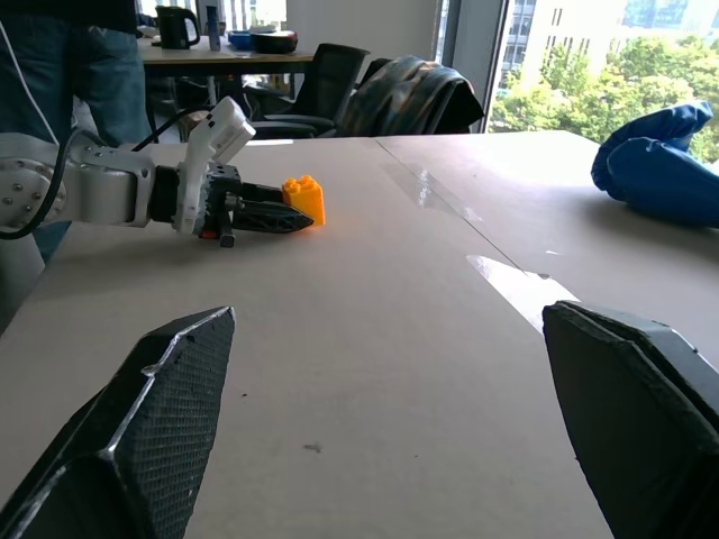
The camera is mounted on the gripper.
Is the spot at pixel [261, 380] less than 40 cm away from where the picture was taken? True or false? True
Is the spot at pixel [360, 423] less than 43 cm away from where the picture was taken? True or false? True
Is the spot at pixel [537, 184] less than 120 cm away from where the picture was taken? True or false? True
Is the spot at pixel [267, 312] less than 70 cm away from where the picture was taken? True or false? True
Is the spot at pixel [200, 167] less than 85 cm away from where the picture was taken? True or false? True
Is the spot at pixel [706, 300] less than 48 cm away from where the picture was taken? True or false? True
